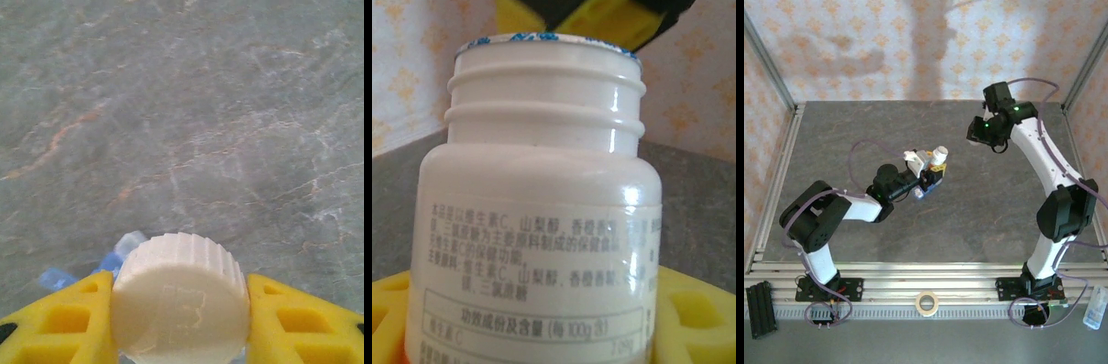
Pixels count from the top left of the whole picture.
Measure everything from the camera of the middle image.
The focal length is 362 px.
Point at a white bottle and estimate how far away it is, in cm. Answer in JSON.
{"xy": [544, 199], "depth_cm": 5.0}
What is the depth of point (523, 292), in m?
0.05
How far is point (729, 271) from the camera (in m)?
0.34
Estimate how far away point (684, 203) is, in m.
0.44
